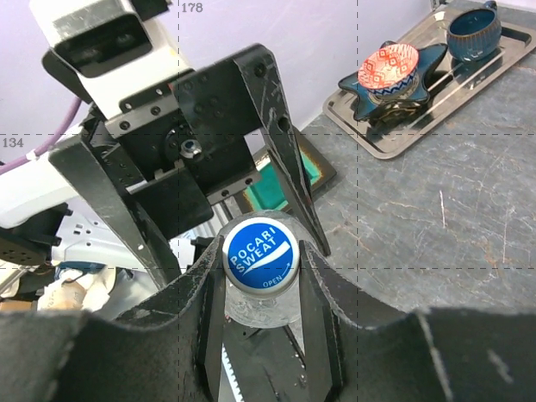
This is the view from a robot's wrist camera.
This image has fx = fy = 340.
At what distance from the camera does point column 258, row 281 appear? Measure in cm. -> About 12.5 cm
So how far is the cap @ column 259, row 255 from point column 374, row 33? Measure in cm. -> About 83.3 cm
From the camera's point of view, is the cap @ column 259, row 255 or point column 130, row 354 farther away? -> The cap @ column 259, row 255
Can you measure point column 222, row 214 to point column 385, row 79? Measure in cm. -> About 44.3 cm
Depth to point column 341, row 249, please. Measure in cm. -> About 58.1 cm
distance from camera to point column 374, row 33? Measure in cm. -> About 79.9 cm
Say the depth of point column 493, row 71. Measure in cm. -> About 59.7 cm
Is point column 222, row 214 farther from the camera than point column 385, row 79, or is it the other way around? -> Point column 222, row 214
